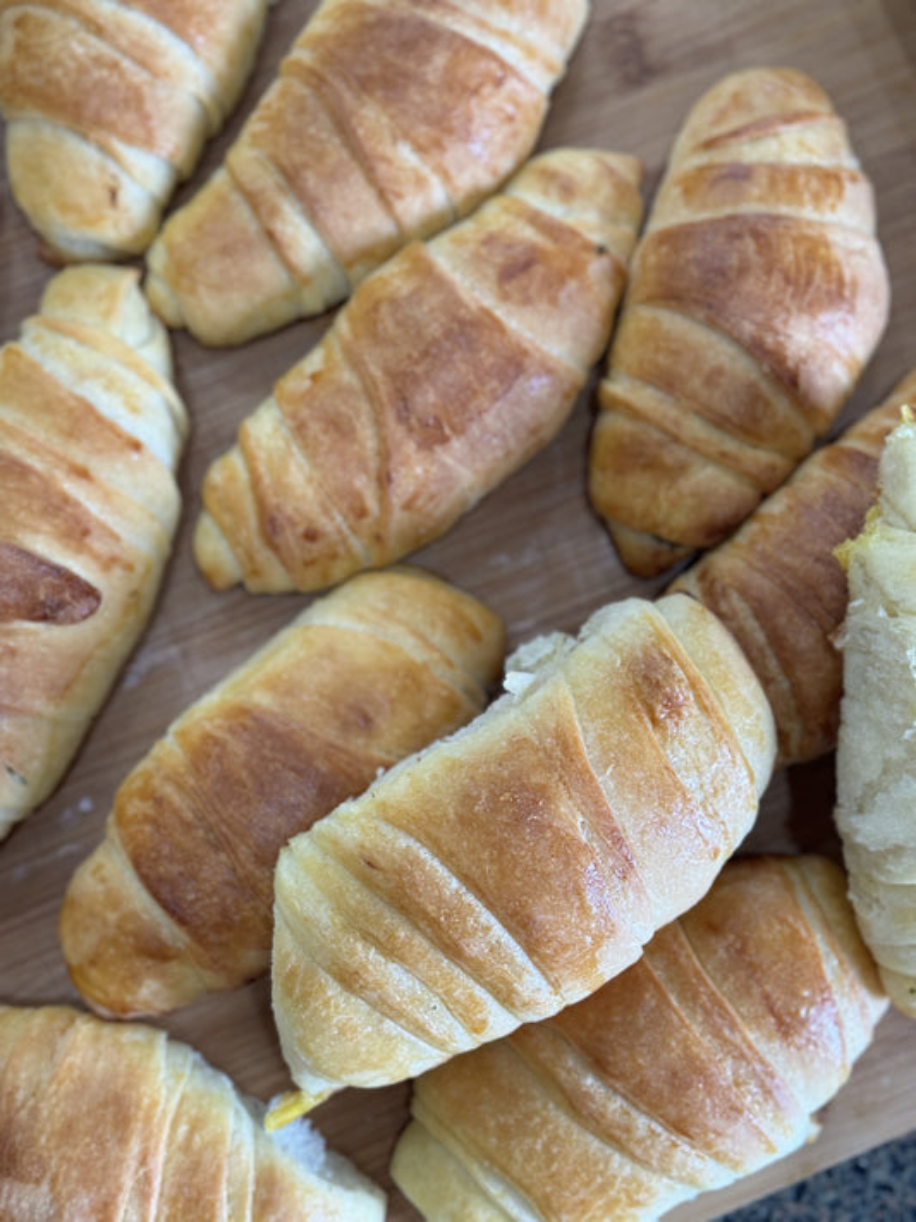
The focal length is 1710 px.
Depth of the baked bread roll near (518, 849) from the viewer?
Approx. 31.0 cm
How far does the camera sit from the surface at (571, 956)?
Approx. 31.1 cm
dist the baked bread roll near (518, 849) to the surface at (571, 956)?
Approx. 2.2 cm
What's the range from the camera to the surface at (186, 849)?
Approx. 34.7 cm
Tell me how far it is between the surface at (817, 624) and the surface at (186, 849).
Approx. 13.5 cm
Range to the surface at (817, 624)?
Approx. 34.4 cm
I want to know how far the surface at (109, 415) is from the camera.
Approx. 36.6 cm
